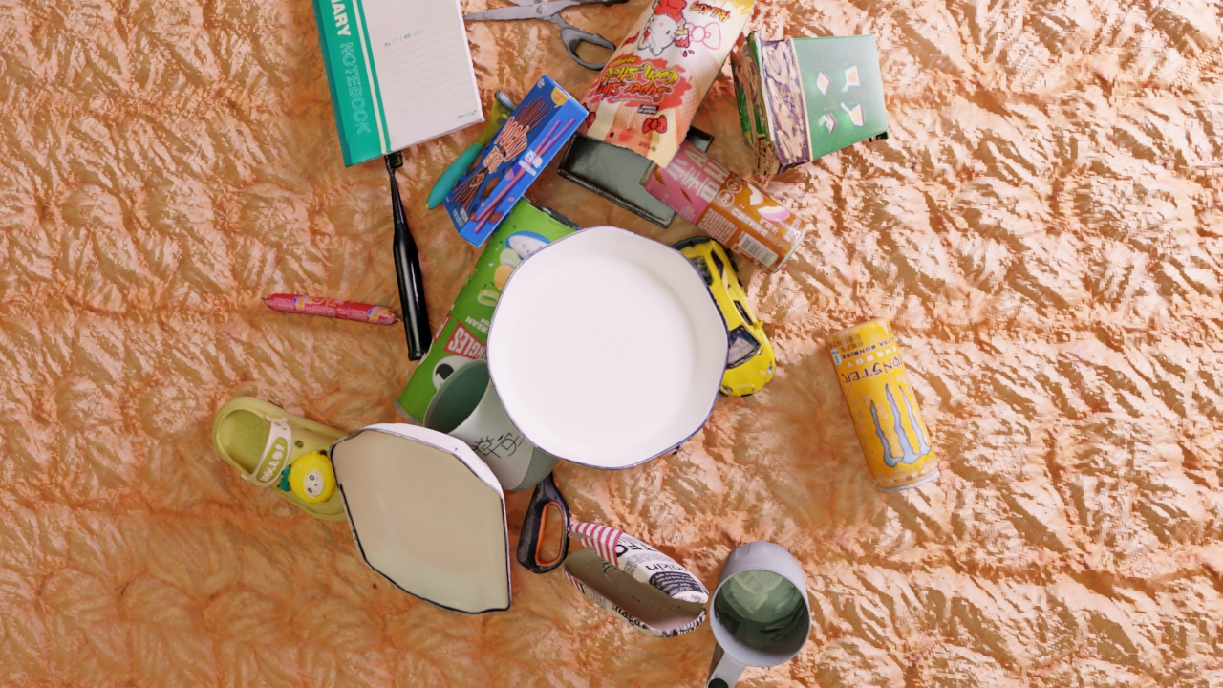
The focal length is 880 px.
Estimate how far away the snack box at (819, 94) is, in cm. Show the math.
Edge pixels: (737, 102), (885, 103)
Real size ≈ 12.6 cm
Size in the image = √((885 − 737)² + (103 − 102)²) = 148 px
Depth = focal length × real size / size in the image = 880 × 12.6 / 148 = 74.9 cm
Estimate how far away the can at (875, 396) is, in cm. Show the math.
Edge pixels: (854, 325), (910, 488)
Real size ≈ 15.1 cm
Size in the image = √((910 − 854)² + (488 − 325)²) = 172 px
Depth = focal length × real size / size in the image = 880 × 15.1 / 172 = 77.3 cm
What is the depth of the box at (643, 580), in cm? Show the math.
Edge pixels: (570, 531), (705, 608)
Real size ≈ 13.8 cm
Size in the image = √((705 − 570)² + (608 − 531)²) = 155 px
Depth = focal length × real size / size in the image = 880 × 13.8 / 155 = 78.3 cm
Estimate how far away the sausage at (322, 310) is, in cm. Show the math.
Edge pixels: (263, 299), (397, 316)
Real size ≈ 13.7 cm
Size in the image = √((397 − 263)² + (316 − 299)²) = 135 px
Depth = focal length × real size / size in the image = 880 × 13.7 / 135 = 89.3 cm
